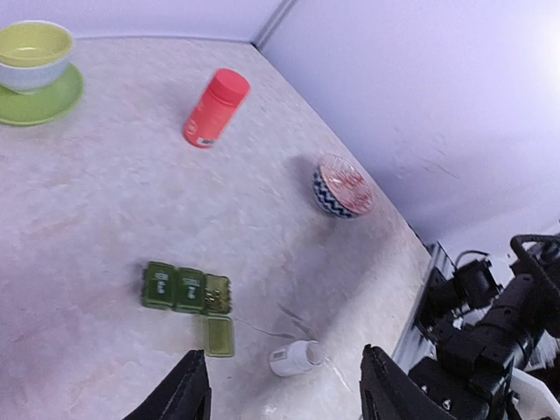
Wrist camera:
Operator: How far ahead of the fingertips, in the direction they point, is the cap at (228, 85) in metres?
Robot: The cap at (228, 85): 0.321 m.
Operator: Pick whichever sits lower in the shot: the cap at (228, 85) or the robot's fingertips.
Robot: The robot's fingertips are lower in the shot.
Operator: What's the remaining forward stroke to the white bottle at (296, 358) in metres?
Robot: About 0.121 m, forward only.
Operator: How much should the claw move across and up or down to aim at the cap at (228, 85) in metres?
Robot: 0.063 m left and 0.069 m up should do it.
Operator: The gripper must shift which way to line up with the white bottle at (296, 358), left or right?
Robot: Looks like right.
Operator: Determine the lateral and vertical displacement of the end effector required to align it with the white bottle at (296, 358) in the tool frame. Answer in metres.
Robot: The in-plane displacement from the gripper axis to the white bottle at (296, 358) amounts to 0.014 m right and 0.160 m down.
